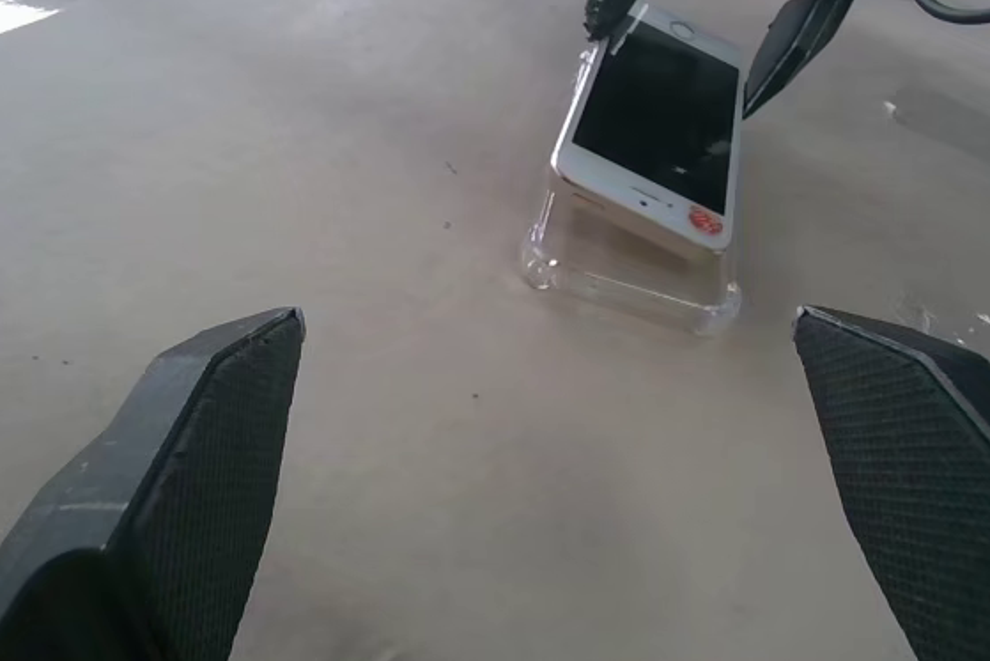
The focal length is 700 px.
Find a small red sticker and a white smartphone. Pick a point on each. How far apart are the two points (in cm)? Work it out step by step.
Small red sticker: at (703, 218), depth ≈ 19.6 cm
White smartphone: at (649, 147), depth ≈ 21.1 cm
Gap across the image ≈ 2.6 cm
Depth gap = 21.1 - 19.6 = 1.5 cm
Straight-line distance = √(gap across the image² + depth gap²) = √(2.6² + 1.5²) = 3.0 cm
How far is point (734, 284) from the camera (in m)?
0.201
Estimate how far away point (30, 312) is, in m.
0.146
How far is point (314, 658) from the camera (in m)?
0.112
